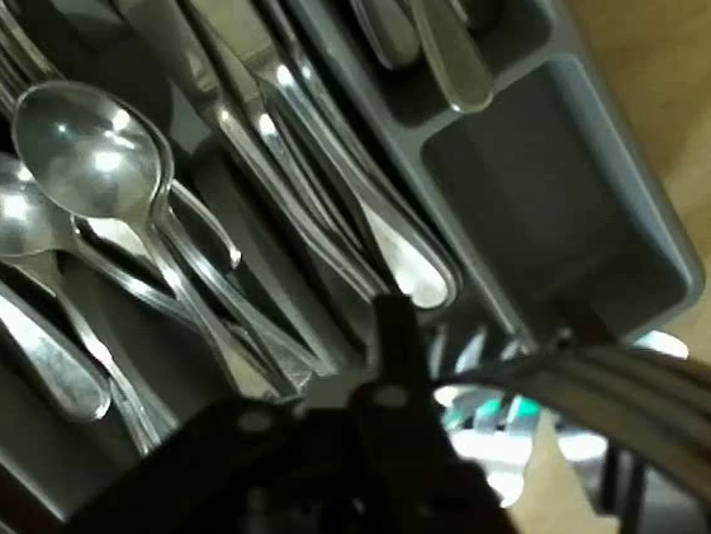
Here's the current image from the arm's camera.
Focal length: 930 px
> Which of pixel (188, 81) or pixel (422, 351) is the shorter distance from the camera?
pixel (422, 351)
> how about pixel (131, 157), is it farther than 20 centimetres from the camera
yes
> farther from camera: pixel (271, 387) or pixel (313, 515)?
pixel (271, 387)
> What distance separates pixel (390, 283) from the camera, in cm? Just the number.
35.7
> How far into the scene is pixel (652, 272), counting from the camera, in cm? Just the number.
36.4
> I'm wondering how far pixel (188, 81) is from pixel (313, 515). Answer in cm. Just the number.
22.6
